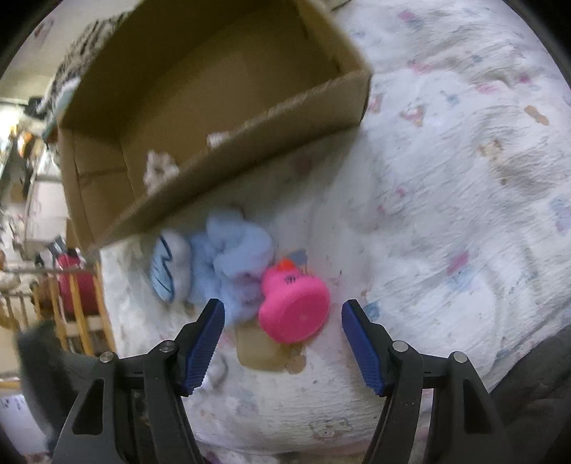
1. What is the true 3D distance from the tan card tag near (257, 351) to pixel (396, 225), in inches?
~5 inches
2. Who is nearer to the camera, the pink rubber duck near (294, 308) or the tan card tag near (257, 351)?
the pink rubber duck
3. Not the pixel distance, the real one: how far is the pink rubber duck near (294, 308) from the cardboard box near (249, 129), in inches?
~4 inches
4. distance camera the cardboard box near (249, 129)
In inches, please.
~3 inches
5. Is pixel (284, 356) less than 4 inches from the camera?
no
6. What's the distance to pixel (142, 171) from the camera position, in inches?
~9 inches
